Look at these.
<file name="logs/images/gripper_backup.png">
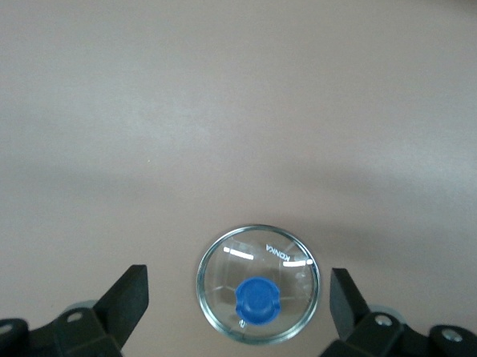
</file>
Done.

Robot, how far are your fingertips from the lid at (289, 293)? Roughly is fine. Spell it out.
Thirty centimetres.
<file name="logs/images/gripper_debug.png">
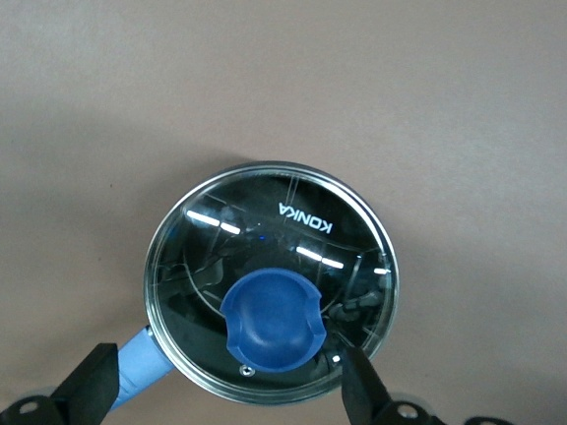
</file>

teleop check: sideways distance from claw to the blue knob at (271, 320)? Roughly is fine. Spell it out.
Right by two centimetres.
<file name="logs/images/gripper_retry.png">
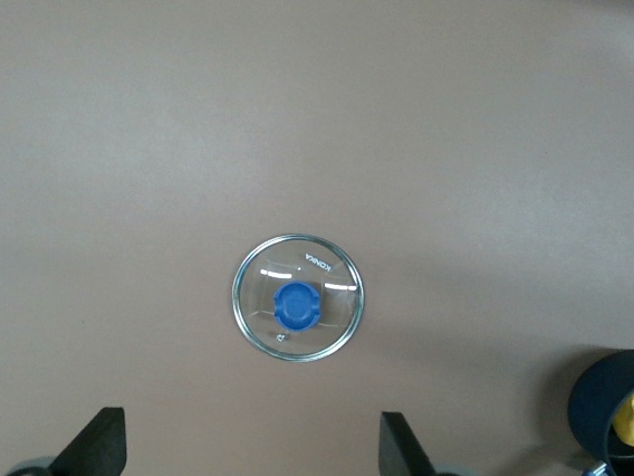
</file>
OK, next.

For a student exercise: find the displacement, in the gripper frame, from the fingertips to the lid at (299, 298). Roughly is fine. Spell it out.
Right by three centimetres, up by zero centimetres, forward by thirty-six centimetres.
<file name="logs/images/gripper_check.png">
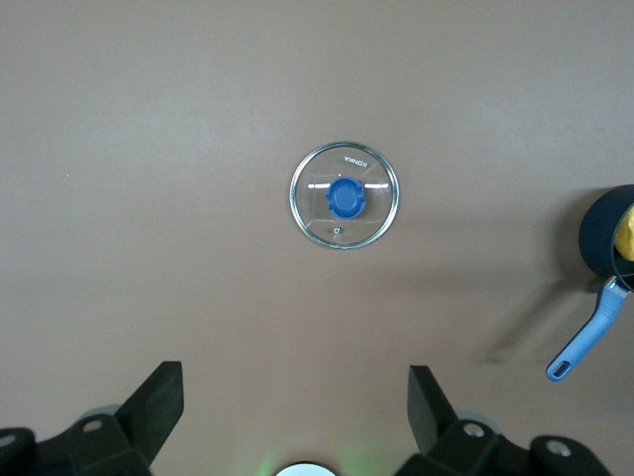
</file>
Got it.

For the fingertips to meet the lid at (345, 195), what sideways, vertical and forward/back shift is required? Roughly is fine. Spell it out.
Right by five centimetres, up by ten centimetres, forward by forty-one centimetres.
